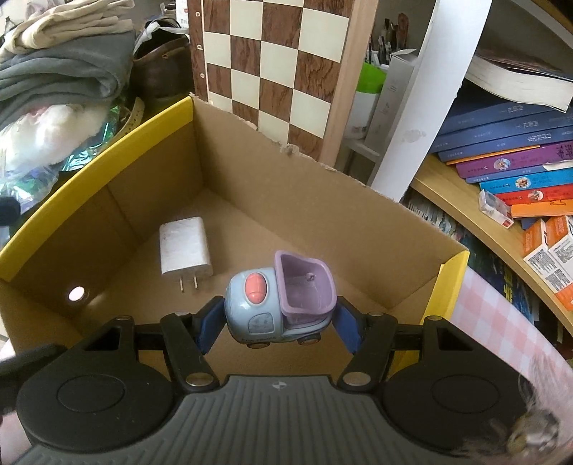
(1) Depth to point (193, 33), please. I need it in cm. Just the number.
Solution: 17.1
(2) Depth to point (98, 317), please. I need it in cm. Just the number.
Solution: 20.5
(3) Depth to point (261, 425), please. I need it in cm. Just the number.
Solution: 4.0
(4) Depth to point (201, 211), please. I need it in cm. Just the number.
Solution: 27.1
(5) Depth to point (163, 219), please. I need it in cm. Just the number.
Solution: 25.2
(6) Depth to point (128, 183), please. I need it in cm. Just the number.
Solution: 18.7
